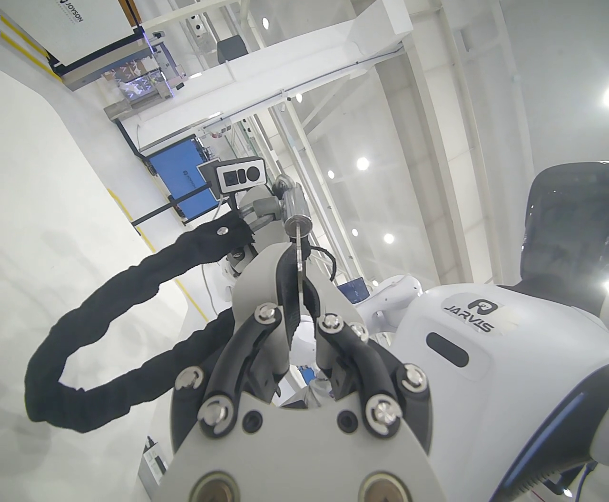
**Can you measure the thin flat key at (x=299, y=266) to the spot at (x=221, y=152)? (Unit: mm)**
about 5765 mm

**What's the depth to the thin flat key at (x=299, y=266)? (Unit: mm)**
about 123 mm

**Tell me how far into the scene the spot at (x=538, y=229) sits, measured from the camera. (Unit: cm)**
about 37.5 cm

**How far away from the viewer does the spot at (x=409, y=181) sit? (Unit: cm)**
about 438.9 cm

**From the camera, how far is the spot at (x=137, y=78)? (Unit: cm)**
about 326.7 cm

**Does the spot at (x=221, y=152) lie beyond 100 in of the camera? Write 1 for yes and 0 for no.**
1

